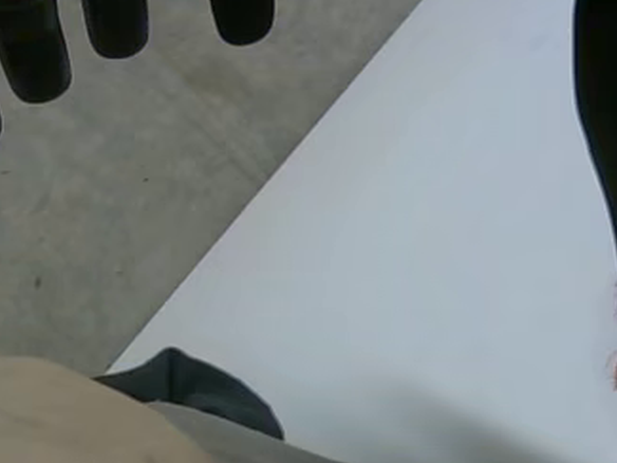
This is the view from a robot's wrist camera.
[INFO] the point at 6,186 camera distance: 61.6 cm
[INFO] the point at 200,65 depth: 67.9 cm
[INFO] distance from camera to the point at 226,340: 53.1 cm
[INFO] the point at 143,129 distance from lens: 66.2 cm
